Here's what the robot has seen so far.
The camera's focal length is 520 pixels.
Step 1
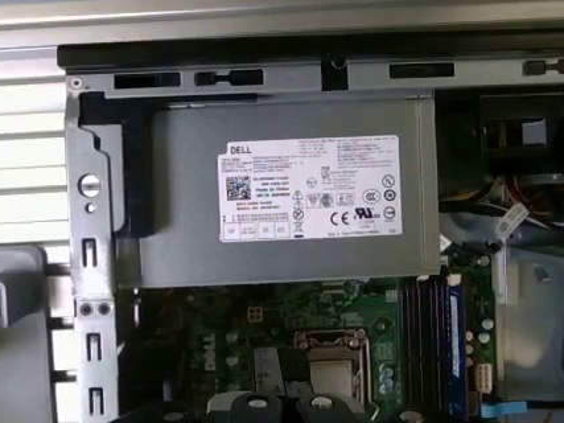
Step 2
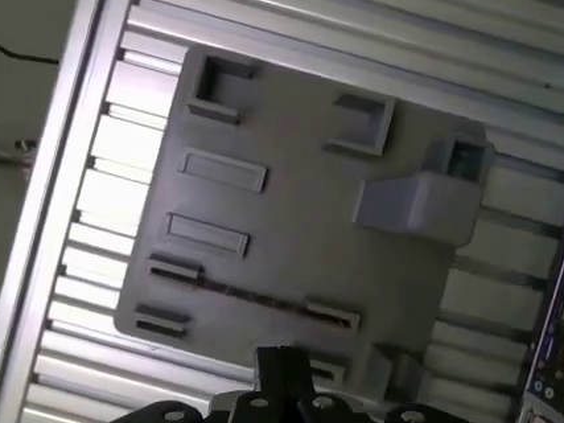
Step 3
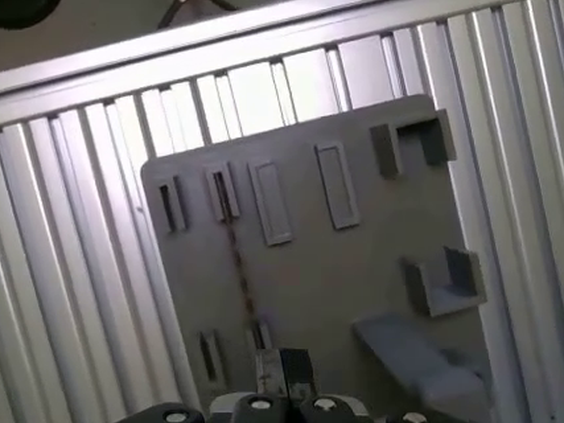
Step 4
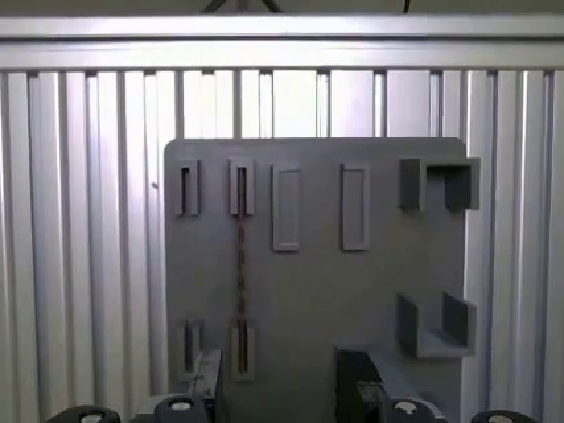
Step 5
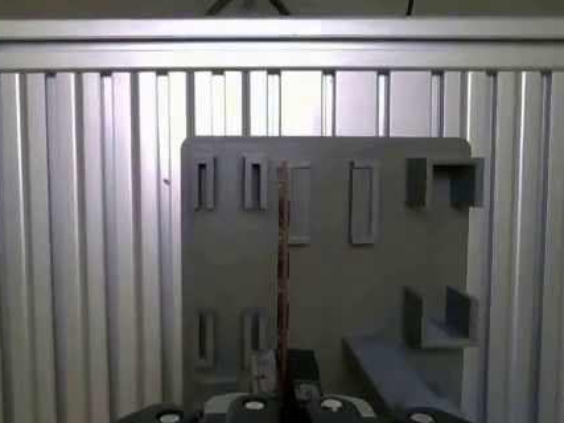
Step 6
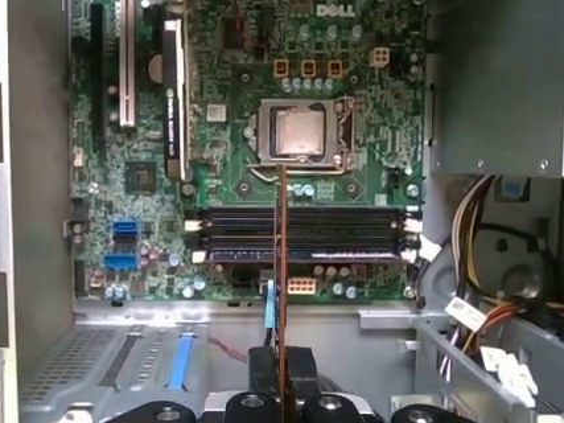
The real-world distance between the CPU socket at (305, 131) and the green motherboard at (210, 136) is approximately 7 cm.
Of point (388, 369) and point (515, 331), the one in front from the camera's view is point (515, 331).
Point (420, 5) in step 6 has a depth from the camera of 36 cm.
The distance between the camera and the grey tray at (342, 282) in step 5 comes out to 38 cm.
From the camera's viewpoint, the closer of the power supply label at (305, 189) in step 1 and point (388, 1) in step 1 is the power supply label at (305, 189) in step 1.
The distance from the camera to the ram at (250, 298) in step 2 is 36 cm.
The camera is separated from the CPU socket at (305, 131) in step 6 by 36 cm.
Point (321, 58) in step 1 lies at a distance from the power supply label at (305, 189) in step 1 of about 5 cm.
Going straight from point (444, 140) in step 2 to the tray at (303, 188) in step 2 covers 10 cm.
